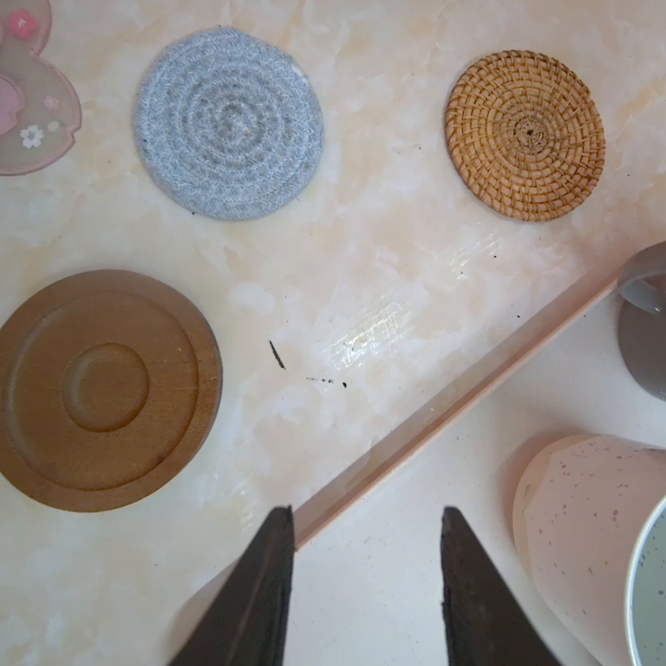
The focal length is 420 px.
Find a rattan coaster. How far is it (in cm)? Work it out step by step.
Pixel: (522, 117)
Opposite edges: (491, 55), (558, 217)
Apparent size = √((558 - 491)² + (217 - 55)²) = 175 px
Physical size ≈ 10.7 cm
Depth = focal length · physical size / apparent size = 420 · 10.7 / 175 = 25.7 cm
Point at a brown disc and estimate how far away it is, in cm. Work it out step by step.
Pixel: (97, 400)
Opposite edges: (17, 309), (179, 471)
Apparent size = √((179 - 17)² + (471 - 309)²) = 229 px
Physical size ≈ 10.8 cm
Depth = focal length · physical size / apparent size = 420 · 10.8 / 229 = 19.8 cm
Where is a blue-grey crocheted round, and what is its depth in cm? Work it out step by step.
Pixel: (226, 117)
Opposite edges: (141, 83), (314, 170)
Apparent size = √((314 - 141)² + (170 - 83)²) = 194 px
Physical size ≈ 10.6 cm
Depth = focal length · physical size / apparent size = 420 · 10.6 / 194 = 22.9 cm
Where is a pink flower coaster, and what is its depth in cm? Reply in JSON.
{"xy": [10, 135], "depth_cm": 22.7}
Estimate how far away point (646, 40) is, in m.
0.298
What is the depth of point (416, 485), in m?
0.228
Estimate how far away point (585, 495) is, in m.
0.176
